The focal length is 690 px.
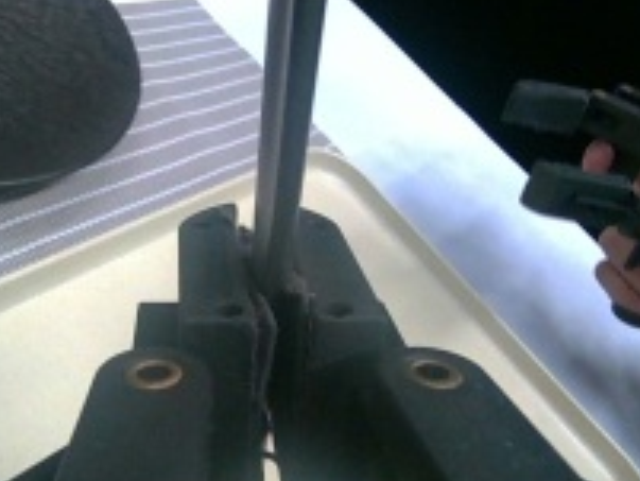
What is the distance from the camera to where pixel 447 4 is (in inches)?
48.80

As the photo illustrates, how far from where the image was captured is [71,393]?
0.227 metres

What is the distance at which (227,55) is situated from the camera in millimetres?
436

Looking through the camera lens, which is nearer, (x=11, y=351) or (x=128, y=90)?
(x=11, y=351)

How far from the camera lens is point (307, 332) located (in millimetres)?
84

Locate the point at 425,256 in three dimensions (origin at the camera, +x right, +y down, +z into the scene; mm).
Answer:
(57, 9, 412)

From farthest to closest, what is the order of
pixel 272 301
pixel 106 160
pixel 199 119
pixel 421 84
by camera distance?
1. pixel 421 84
2. pixel 199 119
3. pixel 106 160
4. pixel 272 301

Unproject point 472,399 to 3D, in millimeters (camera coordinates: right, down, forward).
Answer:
(14, 16, 71)

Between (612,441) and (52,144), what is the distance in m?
0.324

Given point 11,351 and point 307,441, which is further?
point 11,351

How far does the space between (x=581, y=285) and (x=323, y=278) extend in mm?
482

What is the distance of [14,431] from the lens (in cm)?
20.6

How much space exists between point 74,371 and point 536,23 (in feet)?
3.643

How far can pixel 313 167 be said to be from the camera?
0.406 m

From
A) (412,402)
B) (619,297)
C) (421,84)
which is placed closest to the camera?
(412,402)

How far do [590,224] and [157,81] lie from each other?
228 millimetres

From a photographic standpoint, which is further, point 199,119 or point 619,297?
point 619,297

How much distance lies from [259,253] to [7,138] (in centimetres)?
21.1

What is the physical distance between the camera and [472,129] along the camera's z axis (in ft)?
1.950

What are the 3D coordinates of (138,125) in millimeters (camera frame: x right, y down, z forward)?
(-92, -58, 339)

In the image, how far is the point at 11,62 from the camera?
296 millimetres

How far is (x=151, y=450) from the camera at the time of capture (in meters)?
0.059

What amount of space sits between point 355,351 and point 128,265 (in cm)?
21.2
